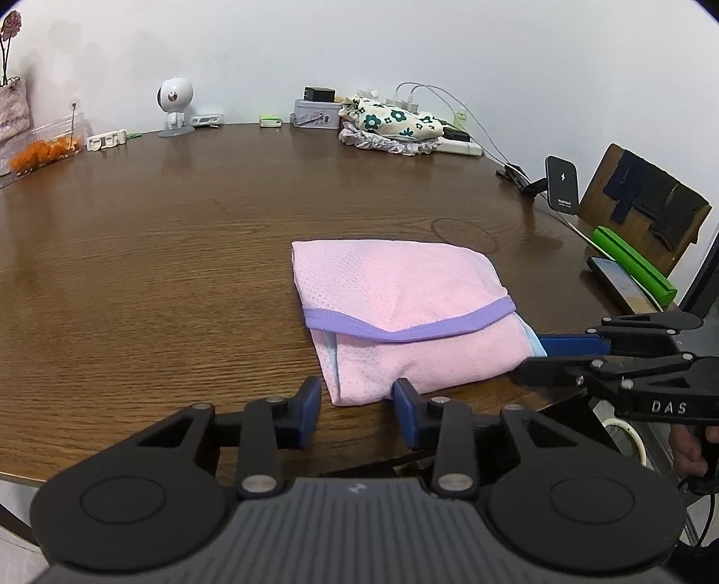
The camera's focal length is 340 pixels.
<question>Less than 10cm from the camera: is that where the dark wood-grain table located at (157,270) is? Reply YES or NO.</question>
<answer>NO</answer>
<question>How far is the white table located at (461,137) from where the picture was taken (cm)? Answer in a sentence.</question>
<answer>I can't see the white table here.</answer>
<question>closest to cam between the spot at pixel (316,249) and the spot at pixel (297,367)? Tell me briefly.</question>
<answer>Closer: the spot at pixel (297,367)</answer>
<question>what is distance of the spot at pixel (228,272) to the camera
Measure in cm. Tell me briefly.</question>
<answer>Looks like 24.3cm.</answer>
